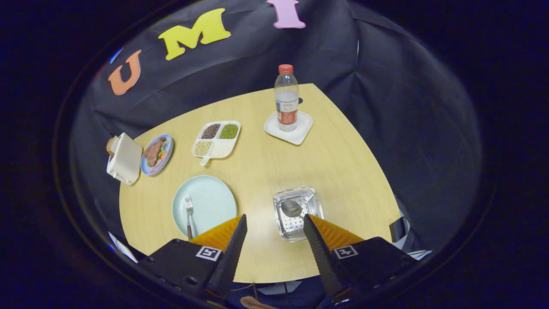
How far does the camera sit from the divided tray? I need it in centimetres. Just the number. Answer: 42.1
